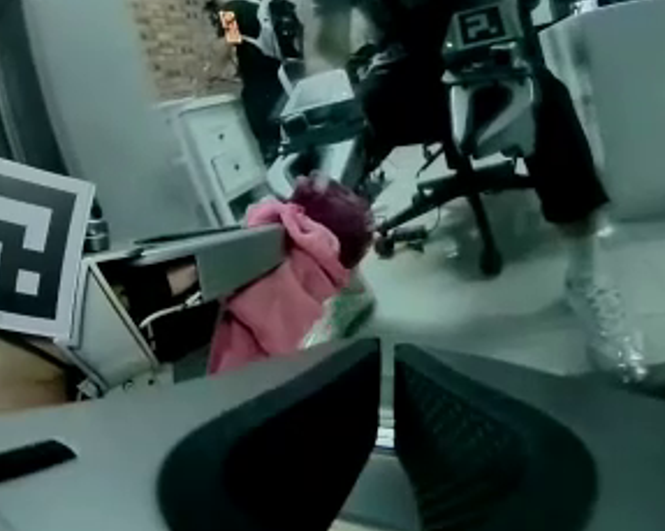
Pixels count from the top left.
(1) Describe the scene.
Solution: This is a tilted, somewhat blurry indoor view past two dark gripper fingers. Pink fabric hangs over the edge of an open drawer or box, and a black-and-white square marker stands nearby. Behind it are a wheeled chair, a person's leg and some equipment, with a brick-patterned wall farther back.
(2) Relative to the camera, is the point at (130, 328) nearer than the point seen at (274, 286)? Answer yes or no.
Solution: yes
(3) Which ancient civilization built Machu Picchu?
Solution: The Inca
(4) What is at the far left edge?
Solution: It's a panel with a black-and-white square marker pattern.
